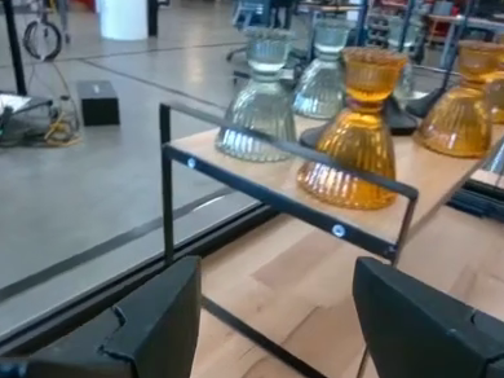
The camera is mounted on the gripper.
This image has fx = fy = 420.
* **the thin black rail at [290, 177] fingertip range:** 20 centimeters.
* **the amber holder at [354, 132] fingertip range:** 19 centimeters.
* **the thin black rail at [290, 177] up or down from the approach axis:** Down.
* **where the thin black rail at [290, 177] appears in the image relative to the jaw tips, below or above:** Above.
